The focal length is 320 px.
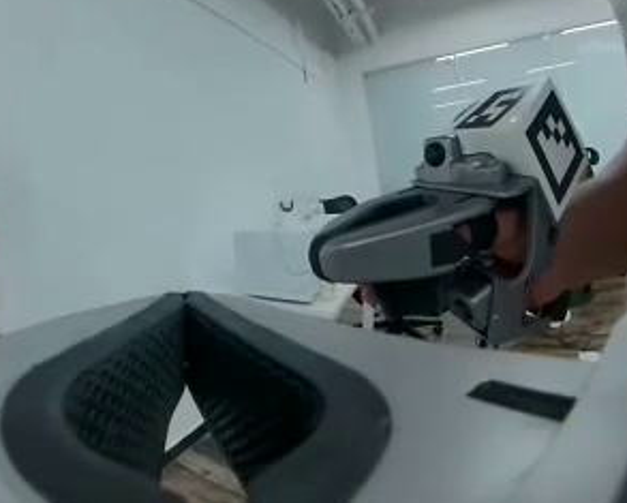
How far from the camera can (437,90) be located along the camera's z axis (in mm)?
3448

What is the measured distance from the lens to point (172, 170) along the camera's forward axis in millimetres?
1210

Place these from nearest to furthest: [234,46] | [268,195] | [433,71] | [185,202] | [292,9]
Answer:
[185,202], [234,46], [268,195], [292,9], [433,71]

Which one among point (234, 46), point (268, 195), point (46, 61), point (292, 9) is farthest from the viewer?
point (292, 9)

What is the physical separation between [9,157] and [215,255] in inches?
40.55

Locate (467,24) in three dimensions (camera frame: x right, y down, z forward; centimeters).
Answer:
(192.4, -227.6, 314.9)

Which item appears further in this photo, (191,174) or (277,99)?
(277,99)

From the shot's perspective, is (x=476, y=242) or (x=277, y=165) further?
(x=277, y=165)

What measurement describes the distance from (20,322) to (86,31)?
100.3 cm

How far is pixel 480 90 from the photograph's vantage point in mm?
3324

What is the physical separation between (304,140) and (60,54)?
200.1 cm

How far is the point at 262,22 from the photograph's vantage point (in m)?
1.861

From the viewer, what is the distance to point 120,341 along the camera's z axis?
7.3cm

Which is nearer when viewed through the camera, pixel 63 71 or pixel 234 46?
pixel 63 71

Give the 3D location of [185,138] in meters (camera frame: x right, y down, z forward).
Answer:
(-0.536, -0.476, 1.261)

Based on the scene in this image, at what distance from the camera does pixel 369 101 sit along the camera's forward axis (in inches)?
143.67

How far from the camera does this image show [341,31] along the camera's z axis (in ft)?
11.231

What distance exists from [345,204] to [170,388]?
7.994 ft

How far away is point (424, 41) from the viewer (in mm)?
3319

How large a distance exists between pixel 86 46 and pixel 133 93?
261 millimetres

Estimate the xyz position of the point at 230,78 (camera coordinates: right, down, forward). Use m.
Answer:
(-0.408, -0.930, 1.551)

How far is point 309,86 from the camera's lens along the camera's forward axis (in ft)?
8.589

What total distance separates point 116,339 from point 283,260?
1.118 meters
